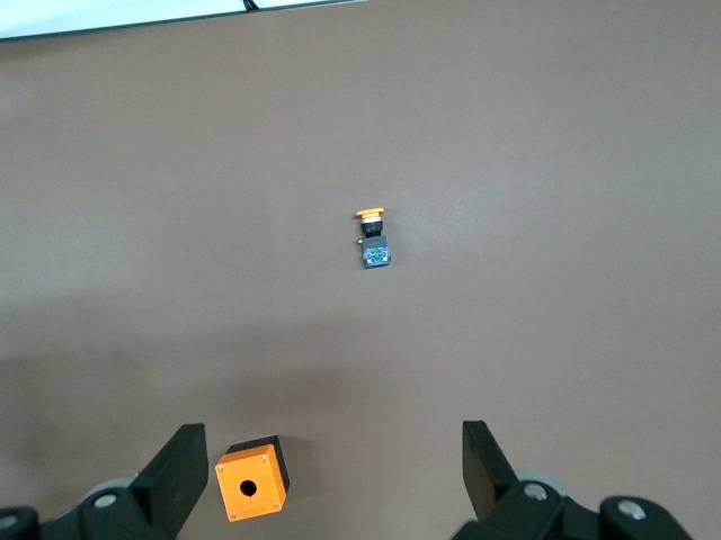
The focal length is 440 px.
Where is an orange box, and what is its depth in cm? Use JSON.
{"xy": [250, 478], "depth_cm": 56.0}
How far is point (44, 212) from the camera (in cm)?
61.9
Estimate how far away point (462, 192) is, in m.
0.60
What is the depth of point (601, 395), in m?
0.61
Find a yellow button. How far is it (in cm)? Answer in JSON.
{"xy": [373, 236], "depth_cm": 58.7}
